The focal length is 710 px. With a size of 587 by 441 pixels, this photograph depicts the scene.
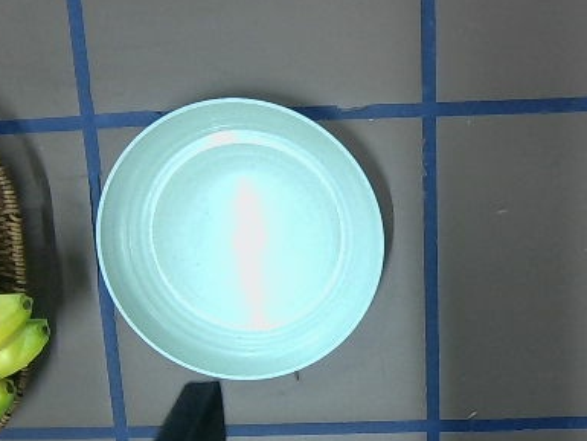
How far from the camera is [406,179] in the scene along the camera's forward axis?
19.42 inches

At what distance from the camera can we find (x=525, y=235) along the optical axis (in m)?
0.489

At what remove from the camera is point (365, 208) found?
0.486m

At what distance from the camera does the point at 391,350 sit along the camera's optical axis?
519 mm

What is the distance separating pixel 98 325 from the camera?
54.4 cm

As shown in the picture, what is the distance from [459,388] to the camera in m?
0.517

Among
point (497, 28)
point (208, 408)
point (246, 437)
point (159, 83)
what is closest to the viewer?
point (208, 408)

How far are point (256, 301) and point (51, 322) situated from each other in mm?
155

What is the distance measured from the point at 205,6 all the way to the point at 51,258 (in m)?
0.212

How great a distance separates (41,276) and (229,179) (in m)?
0.158

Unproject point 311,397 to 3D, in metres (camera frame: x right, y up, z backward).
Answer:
(0.014, -0.132, -0.533)

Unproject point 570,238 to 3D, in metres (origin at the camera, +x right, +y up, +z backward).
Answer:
(0.195, -0.013, -0.485)

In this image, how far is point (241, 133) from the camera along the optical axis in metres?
0.493

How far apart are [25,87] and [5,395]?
208mm

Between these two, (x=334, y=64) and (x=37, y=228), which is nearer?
(x=334, y=64)

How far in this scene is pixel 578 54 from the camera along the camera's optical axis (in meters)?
0.461

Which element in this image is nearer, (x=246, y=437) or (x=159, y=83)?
(x=159, y=83)

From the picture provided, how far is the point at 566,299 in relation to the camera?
1.620 ft

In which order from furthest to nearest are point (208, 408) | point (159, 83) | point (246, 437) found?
point (246, 437)
point (159, 83)
point (208, 408)

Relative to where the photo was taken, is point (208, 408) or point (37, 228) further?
point (37, 228)

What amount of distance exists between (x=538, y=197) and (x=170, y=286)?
0.268 meters

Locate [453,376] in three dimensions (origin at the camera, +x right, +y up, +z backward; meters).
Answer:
(0.118, -0.115, -0.516)

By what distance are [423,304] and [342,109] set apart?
15.1cm
